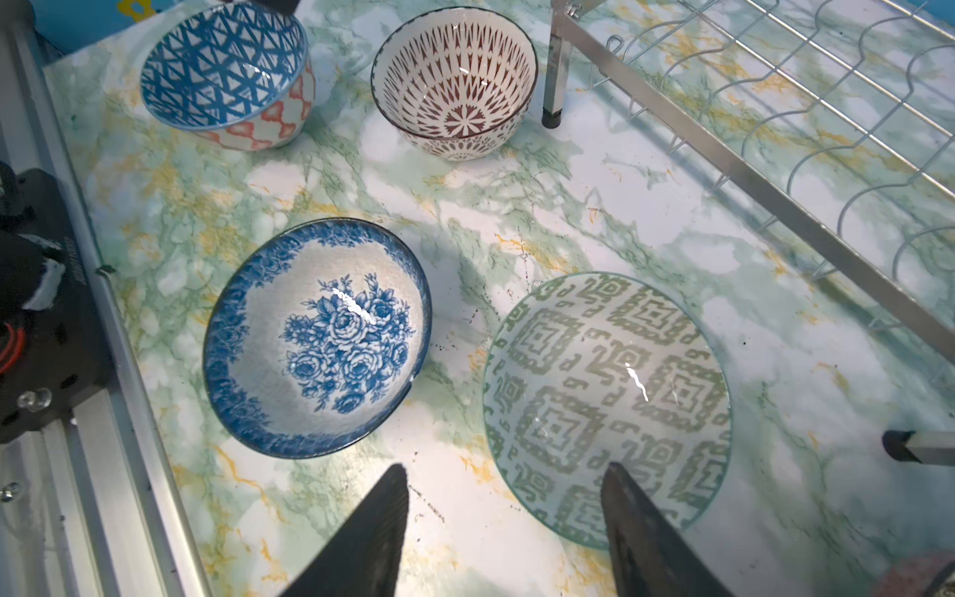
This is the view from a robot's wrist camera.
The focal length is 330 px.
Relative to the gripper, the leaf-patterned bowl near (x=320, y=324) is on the left.
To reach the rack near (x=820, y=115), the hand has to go right.
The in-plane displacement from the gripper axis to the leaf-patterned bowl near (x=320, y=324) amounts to 4.6in left and 1.1in down.
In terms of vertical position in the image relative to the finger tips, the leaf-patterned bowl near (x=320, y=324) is further up.
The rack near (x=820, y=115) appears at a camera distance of 11.3in.
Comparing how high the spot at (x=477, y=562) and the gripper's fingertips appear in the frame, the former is lower.
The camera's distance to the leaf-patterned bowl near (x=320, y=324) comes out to 8.6in.
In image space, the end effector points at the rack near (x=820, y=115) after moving up.
